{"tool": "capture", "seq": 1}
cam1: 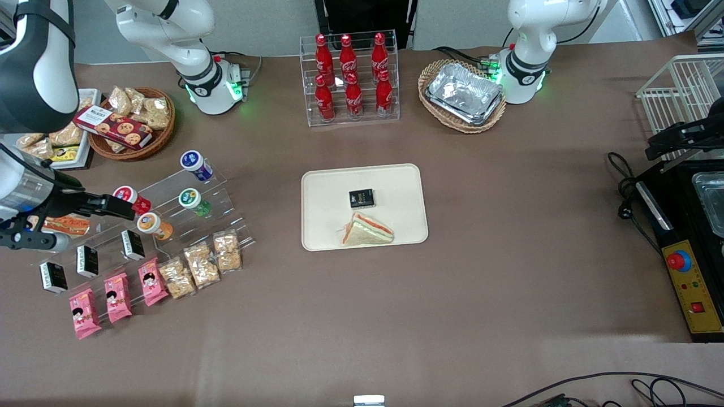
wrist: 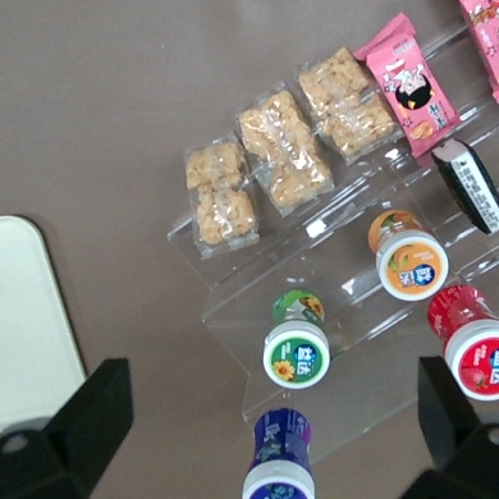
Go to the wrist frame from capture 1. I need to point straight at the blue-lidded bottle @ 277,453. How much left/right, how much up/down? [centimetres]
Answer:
Left 1.7 cm; down 17.9 cm.
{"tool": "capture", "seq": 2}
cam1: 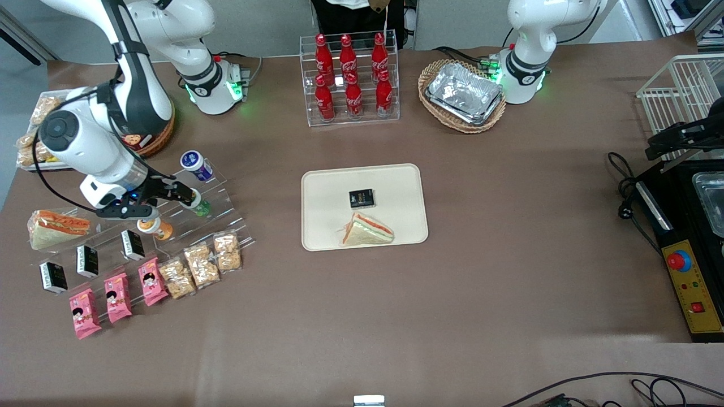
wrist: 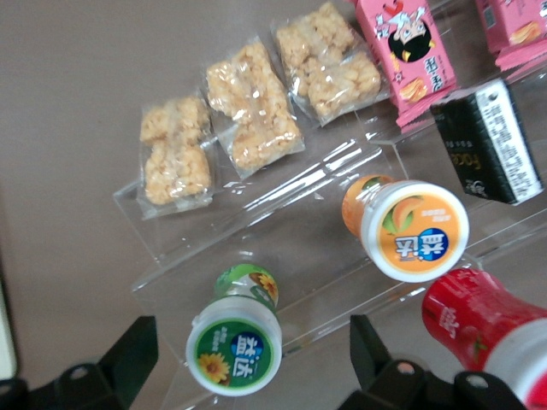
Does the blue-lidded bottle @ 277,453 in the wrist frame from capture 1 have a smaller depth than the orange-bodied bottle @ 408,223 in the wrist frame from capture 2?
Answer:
No.
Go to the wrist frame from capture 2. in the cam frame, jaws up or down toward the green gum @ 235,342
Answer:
Down.
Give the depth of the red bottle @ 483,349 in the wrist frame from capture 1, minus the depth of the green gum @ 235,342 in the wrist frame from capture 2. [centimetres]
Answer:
15.2 cm.
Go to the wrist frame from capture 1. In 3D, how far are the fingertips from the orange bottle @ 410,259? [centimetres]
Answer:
24.9 cm.
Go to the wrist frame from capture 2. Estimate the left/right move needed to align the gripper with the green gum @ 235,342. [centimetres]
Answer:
Left 1.4 cm.
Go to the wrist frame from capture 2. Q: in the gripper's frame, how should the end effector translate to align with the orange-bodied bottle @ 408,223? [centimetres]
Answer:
Right 7.9 cm; up 4.1 cm.
